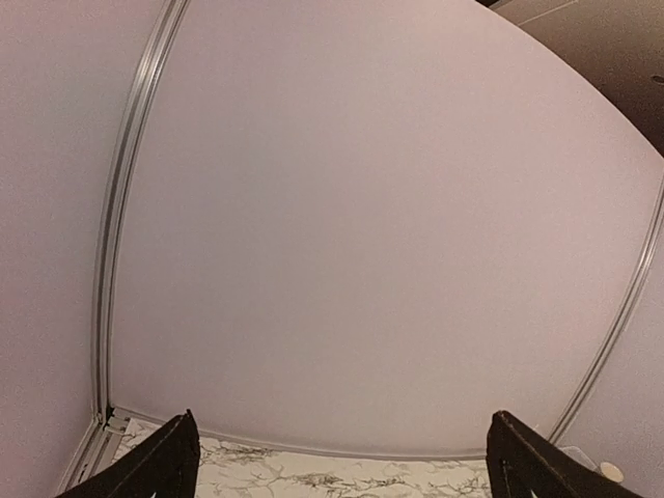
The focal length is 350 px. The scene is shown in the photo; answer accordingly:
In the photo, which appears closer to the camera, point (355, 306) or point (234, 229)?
point (234, 229)

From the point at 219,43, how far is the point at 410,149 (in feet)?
1.15

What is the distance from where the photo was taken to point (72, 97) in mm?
270

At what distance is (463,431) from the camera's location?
753 millimetres

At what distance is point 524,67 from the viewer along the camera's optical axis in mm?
535

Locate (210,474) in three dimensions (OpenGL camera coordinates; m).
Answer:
(-0.229, -0.389, -0.512)

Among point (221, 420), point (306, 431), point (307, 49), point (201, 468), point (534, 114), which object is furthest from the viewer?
point (306, 431)

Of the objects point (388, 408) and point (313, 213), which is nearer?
point (313, 213)

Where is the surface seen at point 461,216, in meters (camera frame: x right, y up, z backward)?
(0.218, 0.071, -0.596)

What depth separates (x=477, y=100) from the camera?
54.0 cm

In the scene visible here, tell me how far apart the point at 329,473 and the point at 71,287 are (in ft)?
1.89

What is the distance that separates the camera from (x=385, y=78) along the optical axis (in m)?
0.51

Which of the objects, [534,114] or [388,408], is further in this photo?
[388,408]

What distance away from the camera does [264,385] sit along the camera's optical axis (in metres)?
0.62

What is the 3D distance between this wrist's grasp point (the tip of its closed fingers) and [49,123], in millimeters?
375

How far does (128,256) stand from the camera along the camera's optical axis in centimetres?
51.3

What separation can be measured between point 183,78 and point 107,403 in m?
0.62

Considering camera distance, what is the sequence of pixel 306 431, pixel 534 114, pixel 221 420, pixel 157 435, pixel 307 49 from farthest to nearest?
pixel 306 431
pixel 221 420
pixel 534 114
pixel 307 49
pixel 157 435

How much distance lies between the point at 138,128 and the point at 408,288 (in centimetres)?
52.5

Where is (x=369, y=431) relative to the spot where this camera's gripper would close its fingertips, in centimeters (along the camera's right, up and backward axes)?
(6.7, -32.6, -60.1)

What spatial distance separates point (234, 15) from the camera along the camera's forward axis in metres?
0.44

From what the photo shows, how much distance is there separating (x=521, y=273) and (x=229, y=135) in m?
0.61

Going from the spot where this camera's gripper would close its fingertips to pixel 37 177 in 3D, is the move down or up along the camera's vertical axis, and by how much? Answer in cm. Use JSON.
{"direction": "up", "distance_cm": 13.2}

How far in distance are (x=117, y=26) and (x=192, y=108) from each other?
185mm

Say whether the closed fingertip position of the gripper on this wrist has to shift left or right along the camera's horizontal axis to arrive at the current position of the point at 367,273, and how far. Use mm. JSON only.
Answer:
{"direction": "right", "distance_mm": 49}

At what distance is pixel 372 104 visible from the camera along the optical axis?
516 millimetres

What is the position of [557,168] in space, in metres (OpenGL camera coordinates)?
(0.448, 0.179, -0.606)
